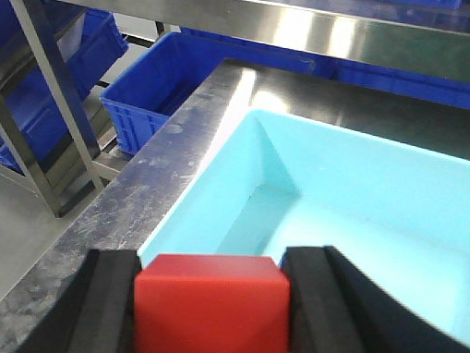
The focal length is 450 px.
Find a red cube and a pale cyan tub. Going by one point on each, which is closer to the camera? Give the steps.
Red cube: at (212, 312), depth: about 9.7 cm
Pale cyan tub: at (415, 215), depth: about 40.4 cm
Compare the depths: 9.7 < 40.4
Closer to the camera: red cube
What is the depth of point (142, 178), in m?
0.513
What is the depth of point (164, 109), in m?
1.131
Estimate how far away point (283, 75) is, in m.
0.631
